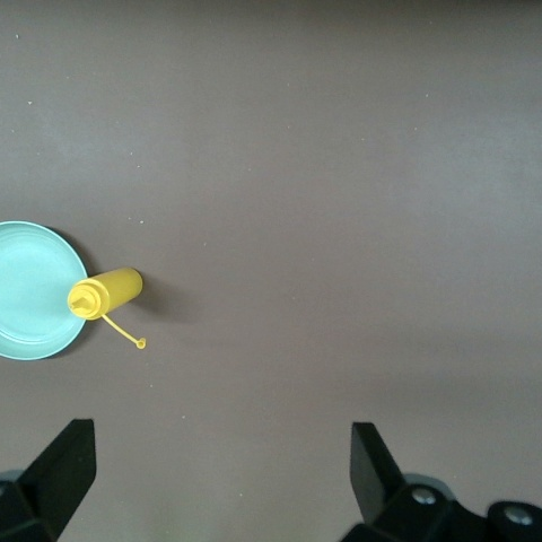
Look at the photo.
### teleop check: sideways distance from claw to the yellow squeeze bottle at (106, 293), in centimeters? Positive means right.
-15.4

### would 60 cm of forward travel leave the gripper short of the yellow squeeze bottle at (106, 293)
no

